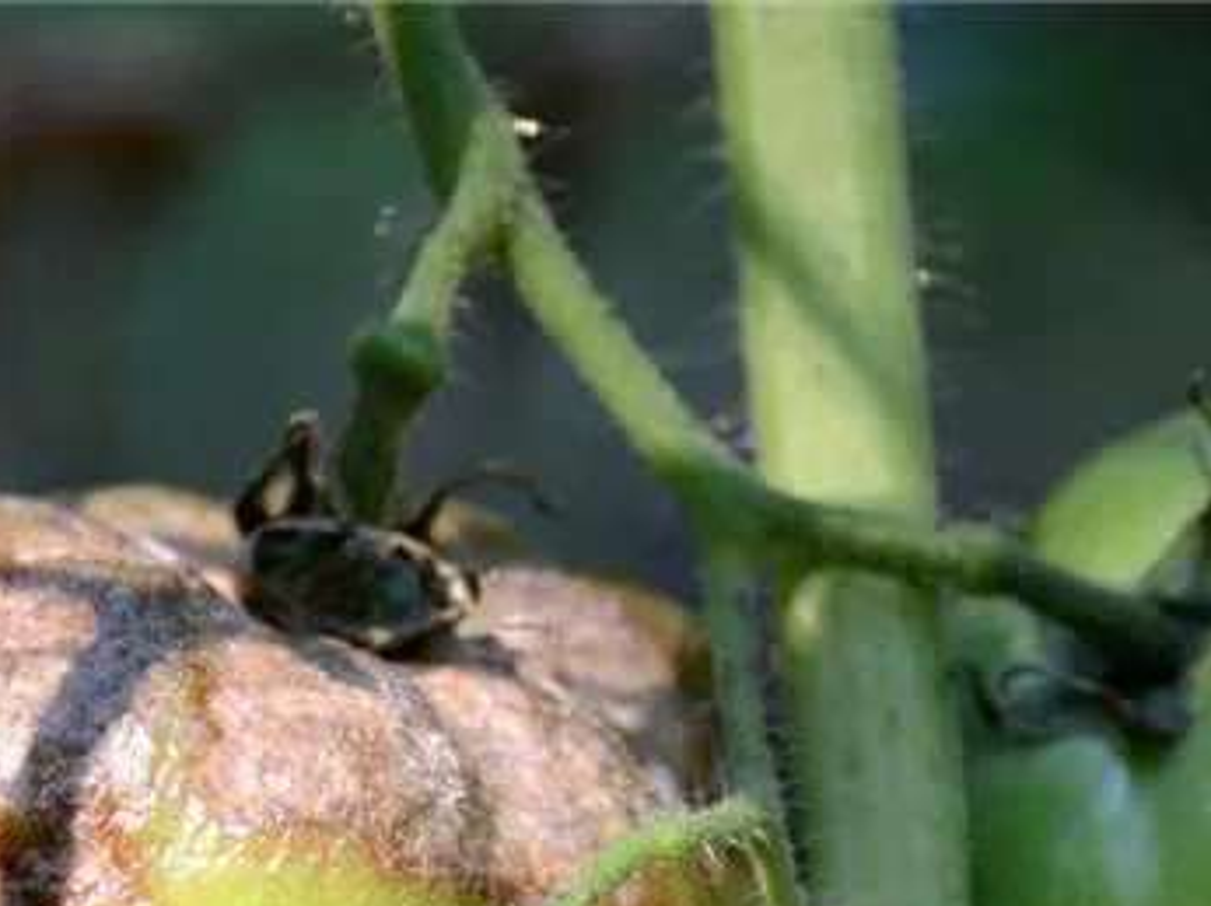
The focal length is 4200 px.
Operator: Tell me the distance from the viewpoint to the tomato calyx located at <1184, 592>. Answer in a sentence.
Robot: The depth of the tomato calyx located at <1184, 592> is 26.4 centimetres.
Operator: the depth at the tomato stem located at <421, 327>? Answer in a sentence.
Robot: In camera coordinates, the tomato stem located at <421, 327> has a depth of 22.8 centimetres.
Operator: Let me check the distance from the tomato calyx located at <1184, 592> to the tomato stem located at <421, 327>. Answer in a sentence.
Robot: As the crow flies, the tomato calyx located at <1184, 592> to the tomato stem located at <421, 327> is 5.9 centimetres.
